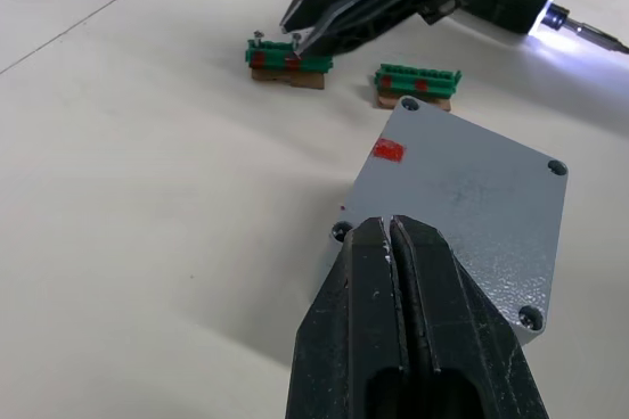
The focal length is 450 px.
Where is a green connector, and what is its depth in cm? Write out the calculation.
Pixel: (401, 80)
Edge pixels: (375, 77), (455, 85)
Span in the image = √((455 - 375)² + (85 - 77)²) = 80 px
Real span ≈ 4.6 cm
Depth = focal length × real span / span in the image = 450 × 4.6 / 80 = 25.9 cm
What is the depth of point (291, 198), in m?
0.22
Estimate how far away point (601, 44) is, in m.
0.34
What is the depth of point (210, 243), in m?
0.20
